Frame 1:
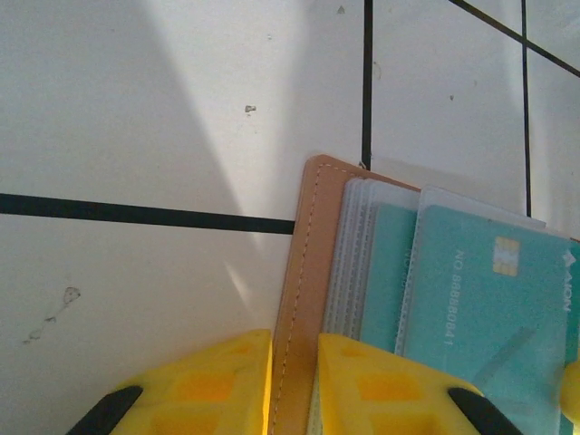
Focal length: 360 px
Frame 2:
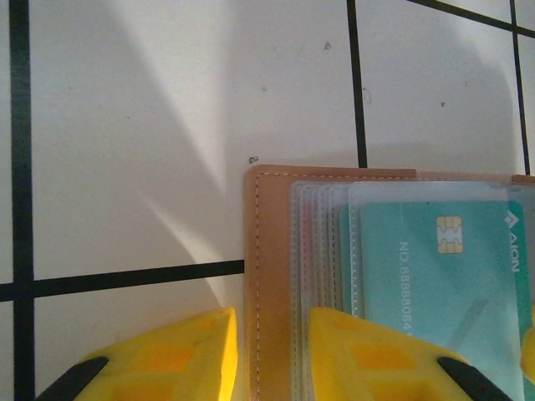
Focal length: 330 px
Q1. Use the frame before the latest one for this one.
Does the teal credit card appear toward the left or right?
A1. right

